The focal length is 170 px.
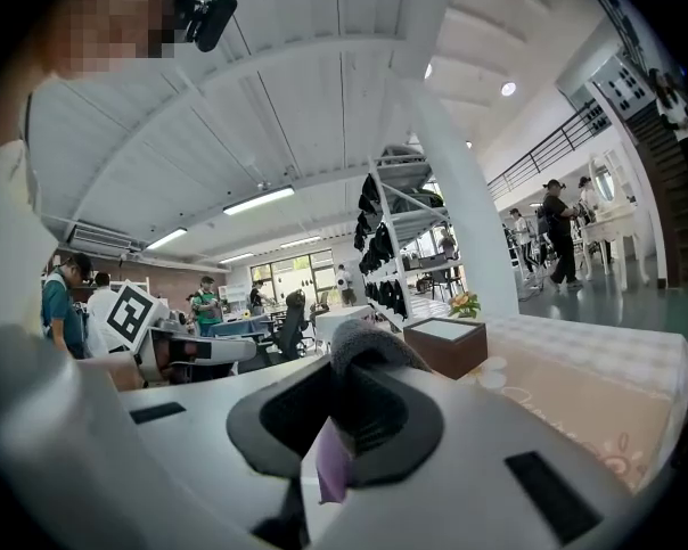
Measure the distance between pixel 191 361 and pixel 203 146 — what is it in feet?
8.200

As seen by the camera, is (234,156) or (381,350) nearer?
(381,350)

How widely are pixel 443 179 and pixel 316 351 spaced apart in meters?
2.959

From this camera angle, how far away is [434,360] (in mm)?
383

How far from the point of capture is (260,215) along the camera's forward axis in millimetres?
3436

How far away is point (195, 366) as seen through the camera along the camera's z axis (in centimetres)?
15.8

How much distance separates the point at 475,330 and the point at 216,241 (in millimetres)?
5306

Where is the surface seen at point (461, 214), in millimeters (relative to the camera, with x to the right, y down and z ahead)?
(752, -383, 946)

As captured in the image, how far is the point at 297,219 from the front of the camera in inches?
159.42

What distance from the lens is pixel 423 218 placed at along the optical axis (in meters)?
1.343

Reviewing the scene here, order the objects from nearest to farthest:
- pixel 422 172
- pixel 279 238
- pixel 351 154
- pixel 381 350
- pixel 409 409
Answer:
pixel 409 409 → pixel 381 350 → pixel 422 172 → pixel 351 154 → pixel 279 238

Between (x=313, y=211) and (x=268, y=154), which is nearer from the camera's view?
(x=268, y=154)

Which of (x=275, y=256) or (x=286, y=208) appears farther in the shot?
(x=275, y=256)

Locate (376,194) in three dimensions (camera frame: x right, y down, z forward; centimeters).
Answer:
(23.7, -58.7, 117.4)

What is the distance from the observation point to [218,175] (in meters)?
1.944

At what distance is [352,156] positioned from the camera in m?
2.322

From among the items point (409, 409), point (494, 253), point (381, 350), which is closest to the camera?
point (409, 409)

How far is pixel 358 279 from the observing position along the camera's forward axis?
5039 millimetres

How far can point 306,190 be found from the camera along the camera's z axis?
3.008 meters

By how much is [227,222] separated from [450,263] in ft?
13.453

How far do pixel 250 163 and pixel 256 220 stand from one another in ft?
6.968

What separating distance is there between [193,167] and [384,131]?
255.0 cm

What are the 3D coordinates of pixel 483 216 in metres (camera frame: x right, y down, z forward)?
(0.857, -0.354, 0.863)
